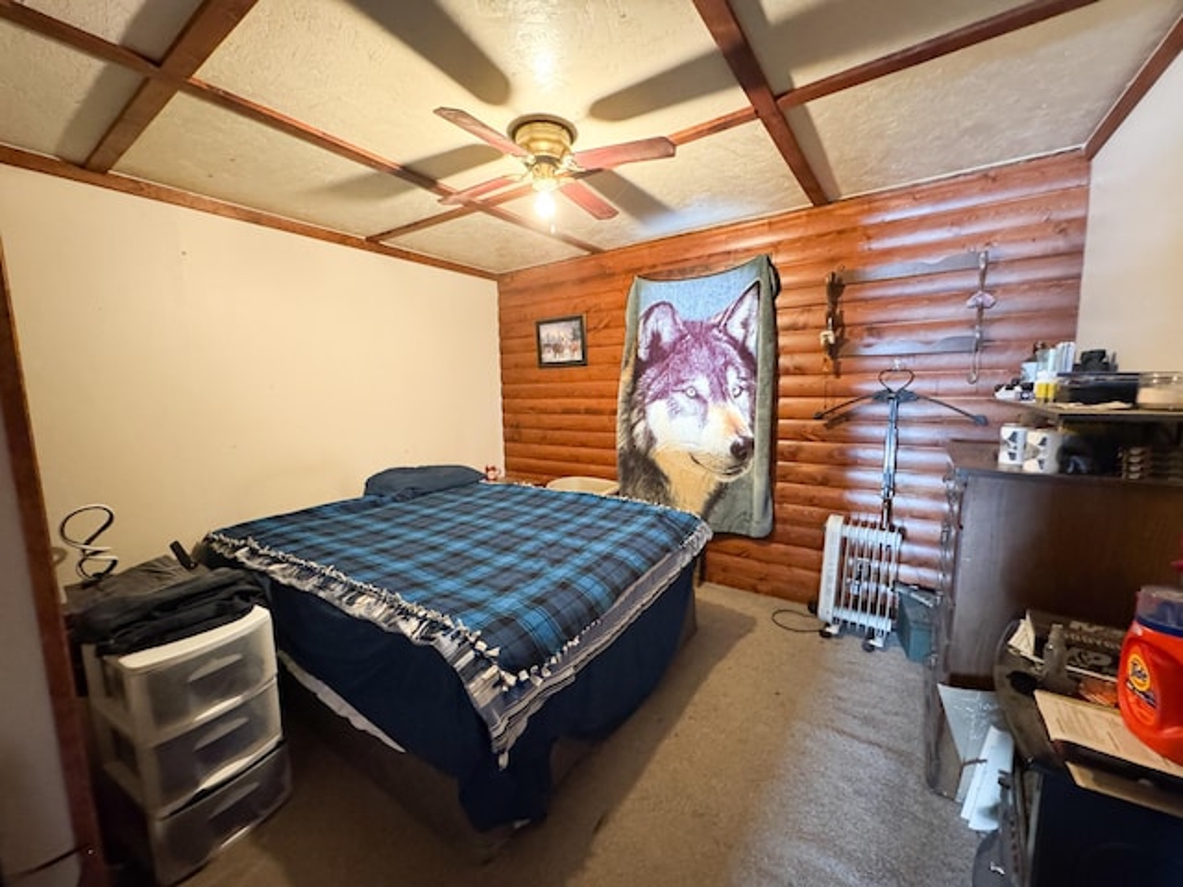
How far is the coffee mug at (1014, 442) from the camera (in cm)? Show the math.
Edge pixels: (1014, 423), (1011, 466)
Actual span ≈ 13.4 cm
Span in the image = sqrt((1014 - 1011)^2 + (466 - 423)^2) = 43 px
Focal length ≈ 460 px
Distance from the camera = focal length * actual span / span in the image = 460 * 13.4 / 43 = 143.3 cm
